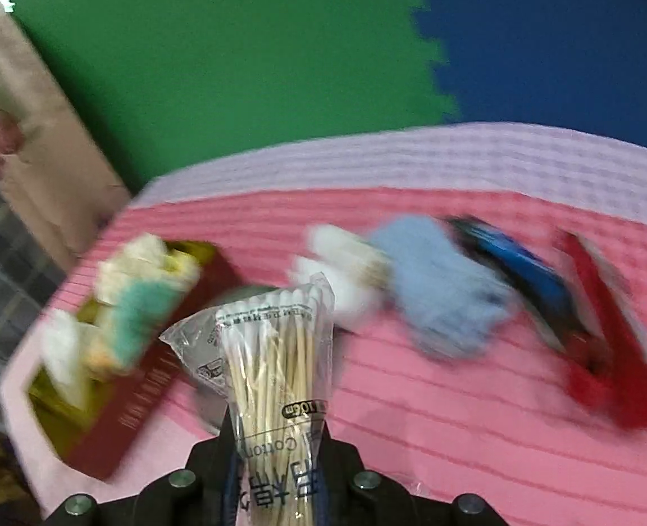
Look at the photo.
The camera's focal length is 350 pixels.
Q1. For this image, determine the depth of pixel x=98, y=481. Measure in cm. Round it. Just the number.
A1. 20

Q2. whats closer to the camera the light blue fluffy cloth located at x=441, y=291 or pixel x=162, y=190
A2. light blue fluffy cloth located at x=441, y=291

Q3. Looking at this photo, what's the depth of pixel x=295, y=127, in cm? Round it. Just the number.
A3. 54

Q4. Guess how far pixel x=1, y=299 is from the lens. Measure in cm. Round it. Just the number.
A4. 67

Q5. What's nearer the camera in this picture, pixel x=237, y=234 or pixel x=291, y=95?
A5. pixel x=237, y=234

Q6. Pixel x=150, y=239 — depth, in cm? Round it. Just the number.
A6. 33

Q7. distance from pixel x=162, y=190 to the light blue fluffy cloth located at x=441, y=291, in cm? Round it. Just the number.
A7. 62

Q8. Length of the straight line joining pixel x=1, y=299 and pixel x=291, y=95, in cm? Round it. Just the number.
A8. 95

